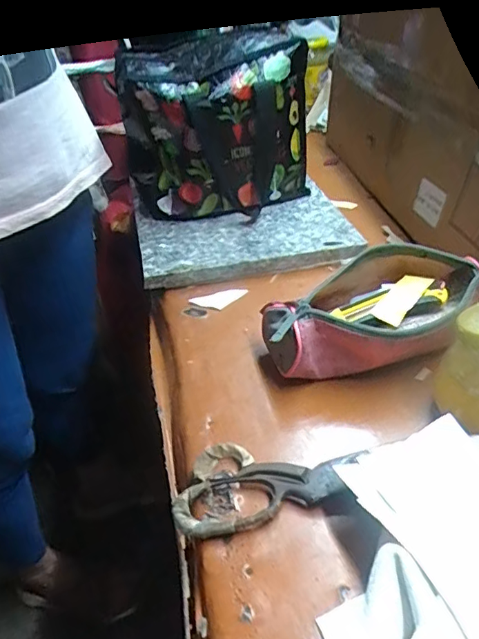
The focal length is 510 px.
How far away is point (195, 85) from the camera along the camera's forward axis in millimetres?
576

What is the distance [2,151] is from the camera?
0.44 m

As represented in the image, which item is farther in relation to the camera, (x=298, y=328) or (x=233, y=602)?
(x=298, y=328)

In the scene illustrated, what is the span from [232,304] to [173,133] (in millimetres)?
205

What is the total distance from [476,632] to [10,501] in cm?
62.7

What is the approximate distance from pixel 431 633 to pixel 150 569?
758mm

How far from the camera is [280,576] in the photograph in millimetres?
322

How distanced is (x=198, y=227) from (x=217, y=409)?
0.28 m

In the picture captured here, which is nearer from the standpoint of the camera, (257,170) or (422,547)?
(422,547)

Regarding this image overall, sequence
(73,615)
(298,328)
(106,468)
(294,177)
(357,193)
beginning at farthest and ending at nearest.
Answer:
(106,468)
(73,615)
(357,193)
(294,177)
(298,328)

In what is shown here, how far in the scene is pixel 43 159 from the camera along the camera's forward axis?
0.49 meters

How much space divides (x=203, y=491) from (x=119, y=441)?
657 millimetres

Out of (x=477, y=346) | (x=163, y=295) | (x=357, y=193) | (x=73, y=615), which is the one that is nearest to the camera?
(x=477, y=346)

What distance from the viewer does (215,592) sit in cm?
32.0

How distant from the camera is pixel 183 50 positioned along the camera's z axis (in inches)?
24.27

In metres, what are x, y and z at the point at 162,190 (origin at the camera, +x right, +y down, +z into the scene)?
(-0.095, -0.159, 0.632)

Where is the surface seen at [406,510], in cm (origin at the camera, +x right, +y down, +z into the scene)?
(10.3, 11.8, 31.5)

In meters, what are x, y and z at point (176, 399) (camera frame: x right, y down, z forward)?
(-0.057, 0.073, 0.462)

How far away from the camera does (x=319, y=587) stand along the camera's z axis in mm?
313

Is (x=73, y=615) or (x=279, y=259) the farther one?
(x=73, y=615)

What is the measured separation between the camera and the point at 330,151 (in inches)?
33.47

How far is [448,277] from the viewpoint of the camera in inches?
18.89

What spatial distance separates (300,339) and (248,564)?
0.571 ft
